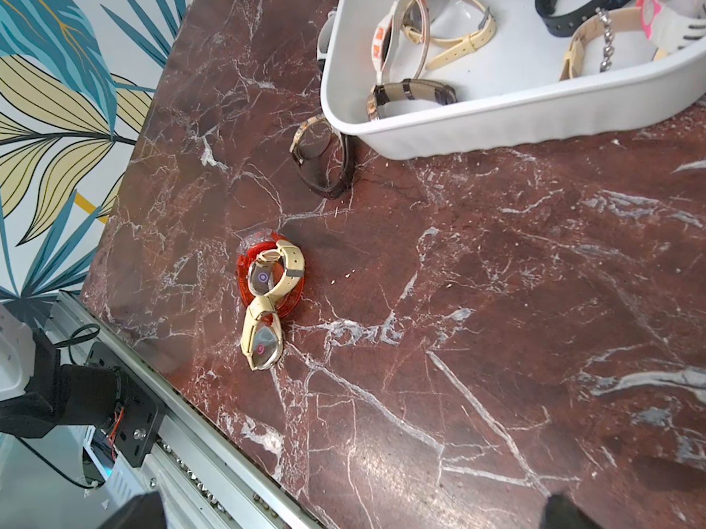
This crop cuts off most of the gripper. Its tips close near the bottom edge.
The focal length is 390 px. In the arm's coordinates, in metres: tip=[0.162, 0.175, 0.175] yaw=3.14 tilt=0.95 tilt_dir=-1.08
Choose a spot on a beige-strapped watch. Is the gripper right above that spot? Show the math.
Beige-strapped watch: pixel (459, 46)
Spot straight below the gripper: (504, 470)
Gap right in the picture ~ 0.007 m, ignoring height (the point only appears left of the landing spot because of the viewpoint)
Gap up in the picture ~ 0.284 m
Picture right, in the arm's axes = (cos(yaw), sin(yaw)) = (cos(3.14), sin(3.14)) = (-1.000, 0.002)
Picture up, in the arm's axes = (-sin(yaw), cos(yaw)) = (-0.002, -1.000)
Move = gap right * picture right + gap up * picture up = 0.007 * (-1.000, 0.002) + 0.284 * (-0.002, -1.000) = (-0.008, -0.284) m
Target = tip + move = (0.162, 0.175) + (-0.008, -0.284) = (0.154, -0.109) m
Distance to move = sqrt((-0.008)**2 + (-0.284)**2) = 0.284 m
Lined up (within 0.02 m)? 0.284 >= 0.02, so no
